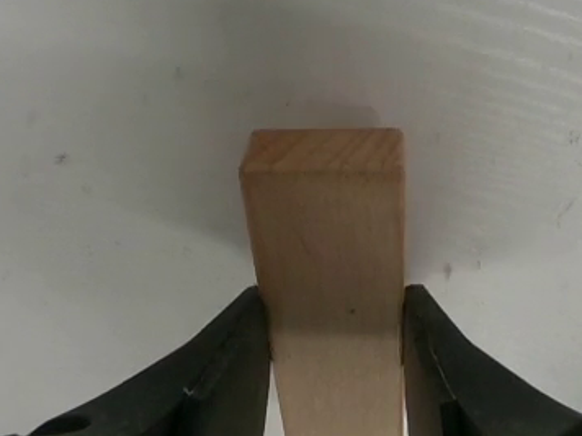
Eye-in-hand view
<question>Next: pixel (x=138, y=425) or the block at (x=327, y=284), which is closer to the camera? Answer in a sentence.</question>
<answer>Looking at pixel (x=138, y=425) and the block at (x=327, y=284), the camera sits closer to pixel (x=138, y=425).</answer>
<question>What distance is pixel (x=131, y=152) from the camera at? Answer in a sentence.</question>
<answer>The camera depth at pixel (x=131, y=152) is 5.9 inches.</answer>
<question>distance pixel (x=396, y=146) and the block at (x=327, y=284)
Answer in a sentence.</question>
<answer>The direct distance between pixel (x=396, y=146) and the block at (x=327, y=284) works out to 1.3 inches.</answer>
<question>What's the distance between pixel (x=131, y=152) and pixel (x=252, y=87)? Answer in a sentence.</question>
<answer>The distance separating pixel (x=131, y=152) and pixel (x=252, y=87) is roughly 1.3 inches.</answer>
